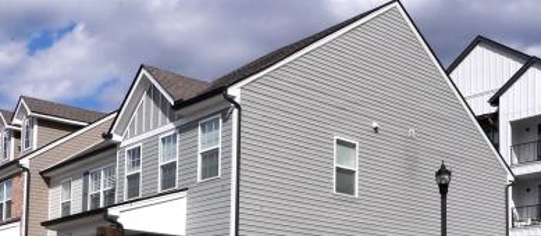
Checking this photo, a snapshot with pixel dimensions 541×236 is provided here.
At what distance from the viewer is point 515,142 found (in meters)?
46.5

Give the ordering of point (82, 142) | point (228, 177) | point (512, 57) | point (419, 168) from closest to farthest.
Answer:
1. point (228, 177)
2. point (419, 168)
3. point (82, 142)
4. point (512, 57)

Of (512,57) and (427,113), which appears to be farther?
(512,57)

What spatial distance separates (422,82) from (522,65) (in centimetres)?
1766

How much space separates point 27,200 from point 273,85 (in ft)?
45.8

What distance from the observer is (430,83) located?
3051 cm

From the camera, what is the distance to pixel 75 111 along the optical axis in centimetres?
4308

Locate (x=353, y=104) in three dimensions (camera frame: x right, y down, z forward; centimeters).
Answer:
(221, -35, 2794)

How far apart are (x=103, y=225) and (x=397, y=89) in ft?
29.3

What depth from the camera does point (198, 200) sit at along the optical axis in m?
26.0

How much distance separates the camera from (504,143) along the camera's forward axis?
4613 cm

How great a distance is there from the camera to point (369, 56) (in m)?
28.6

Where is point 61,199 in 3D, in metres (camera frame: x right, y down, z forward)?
(-7.15, 2.79, 36.09)

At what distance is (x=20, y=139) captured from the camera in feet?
140

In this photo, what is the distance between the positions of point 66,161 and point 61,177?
1.14 metres

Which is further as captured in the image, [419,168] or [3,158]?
[3,158]

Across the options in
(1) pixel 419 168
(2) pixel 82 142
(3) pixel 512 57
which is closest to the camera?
(1) pixel 419 168

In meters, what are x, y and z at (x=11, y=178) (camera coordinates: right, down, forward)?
(-9.47, 2.22, 38.57)

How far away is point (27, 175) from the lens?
1441 inches

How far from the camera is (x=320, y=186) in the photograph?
2669 cm

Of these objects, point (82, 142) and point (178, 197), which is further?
point (82, 142)

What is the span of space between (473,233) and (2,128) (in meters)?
22.8

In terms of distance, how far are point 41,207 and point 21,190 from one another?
1.15m
